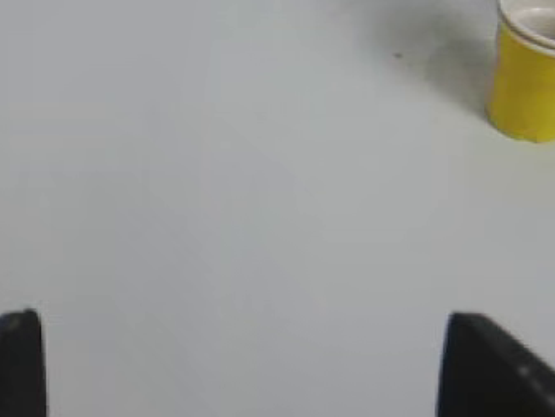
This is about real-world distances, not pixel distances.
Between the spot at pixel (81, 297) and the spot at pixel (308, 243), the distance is 12.2 centimetres.
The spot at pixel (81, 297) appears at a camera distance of 40.8 centimetres.
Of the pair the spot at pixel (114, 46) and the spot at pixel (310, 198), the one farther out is the spot at pixel (114, 46).
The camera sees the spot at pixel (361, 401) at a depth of 38.2 centimetres.
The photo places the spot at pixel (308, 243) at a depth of 43.8 centimetres.
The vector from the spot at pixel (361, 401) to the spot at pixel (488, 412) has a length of 28.5 centimetres.
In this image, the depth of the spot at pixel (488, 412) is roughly 10.4 centimetres.
